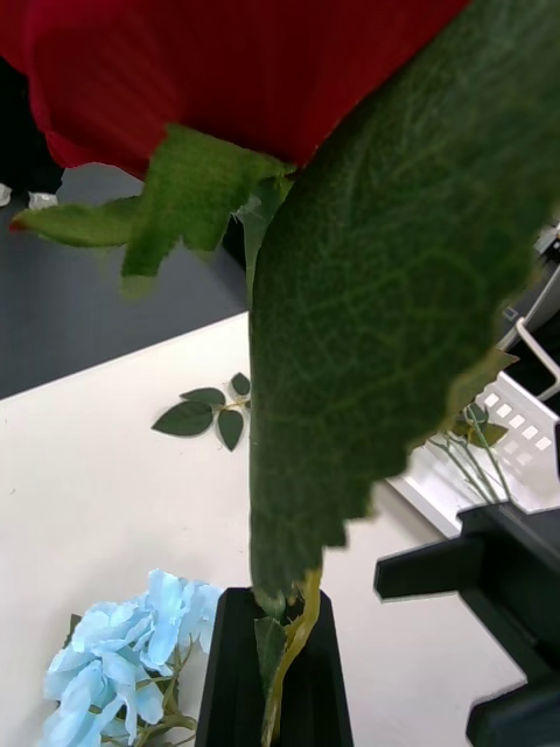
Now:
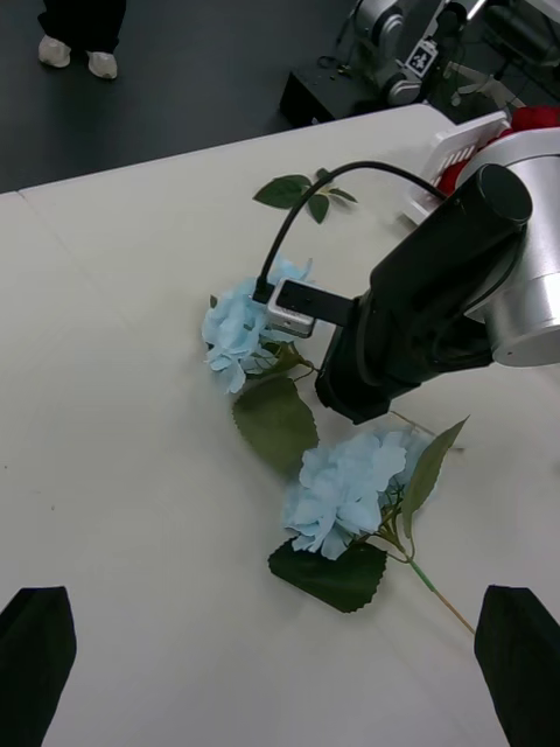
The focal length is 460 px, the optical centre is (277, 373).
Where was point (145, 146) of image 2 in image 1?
[80, 284]
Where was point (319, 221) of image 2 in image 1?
[230, 447]
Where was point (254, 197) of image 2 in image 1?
[153, 427]
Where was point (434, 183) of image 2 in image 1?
hidden
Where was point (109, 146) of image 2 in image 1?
[40, 284]
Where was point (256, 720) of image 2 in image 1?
out of view
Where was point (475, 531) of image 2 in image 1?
out of view
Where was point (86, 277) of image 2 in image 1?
out of view
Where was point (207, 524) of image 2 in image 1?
out of view
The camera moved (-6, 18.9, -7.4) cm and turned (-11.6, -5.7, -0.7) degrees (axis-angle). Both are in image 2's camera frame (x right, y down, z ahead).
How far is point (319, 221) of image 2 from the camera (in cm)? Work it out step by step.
In image 1: (230, 447)
Lens distortion: small
Without the rotation = (230, 447) rotated by (11.6, 5.7, 0.7) degrees = (276, 353)
Parallax in y = 353 − 221 = 132 px
Pixels from centre = 353 − 373 = -20 px
Depth = (focal length × move down − pixels from centre × move ahead) / parallax = (460 × 18.9 − (-20) × (-7.4)) / 132 = (8694 − 148) / 132 = 8546 / 132 = 64.7 cm
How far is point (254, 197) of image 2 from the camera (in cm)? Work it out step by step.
In image 1: (153, 427)
Lens distortion: small
Without the rotation = (153, 427) rotated by (11.6, 5.7, 0.7) degrees = (201, 332)
Parallax in y = 332 − 197 = 135 px
Pixels from centre = 332 − 373 = -41 px
Depth = (focal length × move down − pixels from centre × move ahead) / parallax = (460 × 18.9 − (-41) × (-7.4)) / 135 = (8694 − 303.4) / 135 = 8390.6 / 135 = 62.2 cm
